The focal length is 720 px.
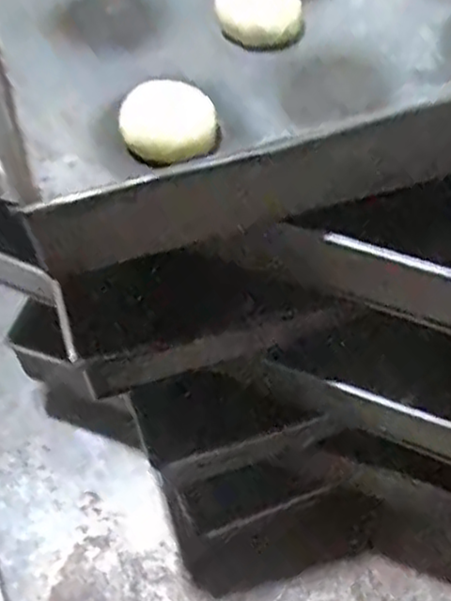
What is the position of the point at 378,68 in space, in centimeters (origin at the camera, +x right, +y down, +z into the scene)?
(10.4, -15.7, 51.0)

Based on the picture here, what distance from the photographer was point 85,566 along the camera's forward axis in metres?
0.674

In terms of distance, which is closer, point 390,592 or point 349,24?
point 349,24

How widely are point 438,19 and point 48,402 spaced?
1.736 feet

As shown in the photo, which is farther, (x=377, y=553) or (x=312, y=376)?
(x=377, y=553)

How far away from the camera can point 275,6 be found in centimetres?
51.3

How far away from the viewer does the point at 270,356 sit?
0.496 m

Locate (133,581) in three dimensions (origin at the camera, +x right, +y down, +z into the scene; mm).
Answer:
(-87, 267, 662)

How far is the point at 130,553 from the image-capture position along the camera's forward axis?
67.8 centimetres

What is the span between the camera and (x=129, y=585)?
2.166 ft

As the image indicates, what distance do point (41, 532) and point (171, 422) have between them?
0.841 feet

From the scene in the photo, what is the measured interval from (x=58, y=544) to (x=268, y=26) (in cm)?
49.6

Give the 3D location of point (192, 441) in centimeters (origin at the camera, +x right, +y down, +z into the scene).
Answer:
(-2.6, 10.9, 54.5)

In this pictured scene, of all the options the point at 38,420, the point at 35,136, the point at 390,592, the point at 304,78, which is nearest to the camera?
the point at 35,136

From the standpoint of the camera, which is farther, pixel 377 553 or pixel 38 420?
pixel 38 420

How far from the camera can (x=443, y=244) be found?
0.458 meters

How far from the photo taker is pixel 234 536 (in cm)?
63.6

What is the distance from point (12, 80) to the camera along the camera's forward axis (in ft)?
1.670

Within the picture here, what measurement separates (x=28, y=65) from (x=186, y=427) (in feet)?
0.916

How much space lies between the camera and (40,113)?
477 millimetres

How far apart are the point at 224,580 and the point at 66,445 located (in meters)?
0.231

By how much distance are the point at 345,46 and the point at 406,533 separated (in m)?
0.420

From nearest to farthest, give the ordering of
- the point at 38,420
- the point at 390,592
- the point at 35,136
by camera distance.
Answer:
the point at 35,136
the point at 390,592
the point at 38,420
